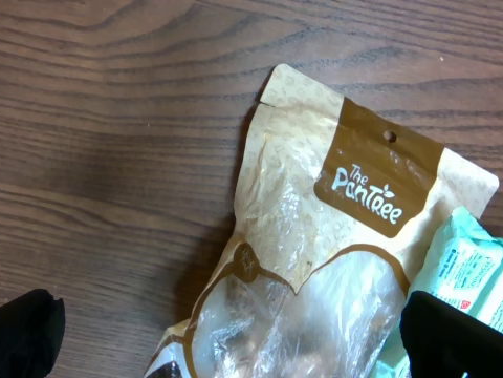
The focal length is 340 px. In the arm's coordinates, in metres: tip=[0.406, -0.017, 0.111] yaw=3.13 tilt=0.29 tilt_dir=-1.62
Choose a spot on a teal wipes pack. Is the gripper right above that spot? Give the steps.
Teal wipes pack: at (487, 273)
Spot straight below the gripper: (216, 213)
Gap right in the image ≈ 0.145 m
Gap up in the image ≈ -0.023 m
Image right, in the arm's axes = (cos(yaw), sin(yaw)) = (cos(3.13), sin(3.13)) = (-1.000, 0.012)
Image up, in the arm's axes = (-sin(yaw), cos(yaw)) = (-0.012, -1.000)
Move = gap right × image right + gap up × image up = 0.145 × (-1.000, 0.012) + (-0.023) × (-0.012, -1.000) = (-0.145, 0.025) m
New position = tip + move = (0.406, -0.017) + (-0.145, 0.025) = (0.261, 0.008) m
Distance to move = √((-0.145)² + 0.025²) = 0.147 m
Lined up (within 0.02 m)? 0.147 ≥ 0.02, so no
